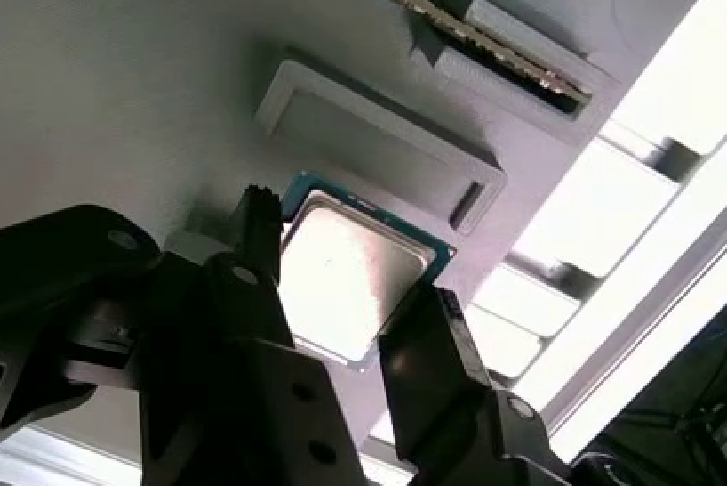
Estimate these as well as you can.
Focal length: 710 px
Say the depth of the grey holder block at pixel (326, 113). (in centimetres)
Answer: 15.5cm
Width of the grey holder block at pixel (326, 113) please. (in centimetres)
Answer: 1.8cm
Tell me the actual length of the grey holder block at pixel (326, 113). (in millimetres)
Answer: 58mm
